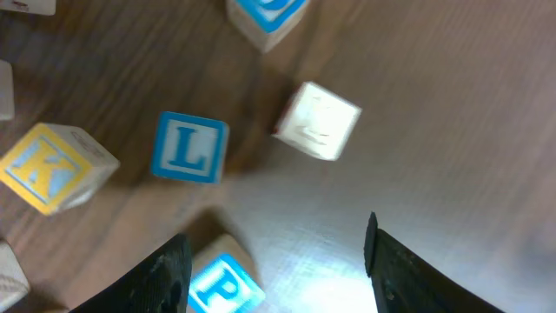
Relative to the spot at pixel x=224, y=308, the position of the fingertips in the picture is higher.
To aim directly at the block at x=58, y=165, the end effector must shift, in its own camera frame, up.
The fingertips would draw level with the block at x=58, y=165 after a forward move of 39 mm.
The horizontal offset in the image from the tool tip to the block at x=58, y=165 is 97 mm left.
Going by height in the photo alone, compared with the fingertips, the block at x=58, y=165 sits higher.
